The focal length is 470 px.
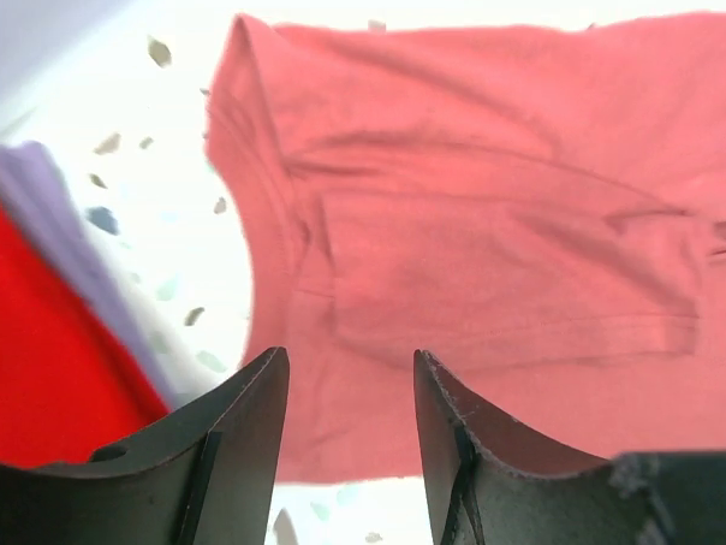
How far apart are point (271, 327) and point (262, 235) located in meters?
0.05

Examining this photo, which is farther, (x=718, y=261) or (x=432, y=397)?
(x=718, y=261)

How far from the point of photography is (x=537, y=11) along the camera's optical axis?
0.834ft

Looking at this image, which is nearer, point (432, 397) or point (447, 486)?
point (447, 486)

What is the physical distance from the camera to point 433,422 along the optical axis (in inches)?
4.03

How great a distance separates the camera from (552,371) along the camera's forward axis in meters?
0.25

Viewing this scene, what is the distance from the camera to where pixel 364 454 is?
258mm

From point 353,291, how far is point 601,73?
0.591 ft

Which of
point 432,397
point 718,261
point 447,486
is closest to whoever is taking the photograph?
point 447,486

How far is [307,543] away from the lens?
260 mm

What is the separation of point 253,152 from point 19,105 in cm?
13.8

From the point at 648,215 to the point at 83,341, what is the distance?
0.30 metres

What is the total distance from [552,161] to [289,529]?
251mm

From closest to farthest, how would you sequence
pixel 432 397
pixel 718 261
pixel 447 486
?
pixel 447 486, pixel 432 397, pixel 718 261

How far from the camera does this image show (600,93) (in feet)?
0.83

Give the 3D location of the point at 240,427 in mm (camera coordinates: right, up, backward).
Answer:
(-24, -31, -93)

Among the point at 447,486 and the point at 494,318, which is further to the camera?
the point at 494,318

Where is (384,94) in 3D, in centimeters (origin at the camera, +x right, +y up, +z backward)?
(1.2, 9.8, -25.8)

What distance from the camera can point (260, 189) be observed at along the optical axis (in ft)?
0.86

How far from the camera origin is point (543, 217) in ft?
0.83

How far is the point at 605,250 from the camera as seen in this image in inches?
9.90

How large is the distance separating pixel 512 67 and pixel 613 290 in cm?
13.4

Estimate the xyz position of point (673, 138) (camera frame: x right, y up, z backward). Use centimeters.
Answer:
(17.0, 7.3, -25.0)
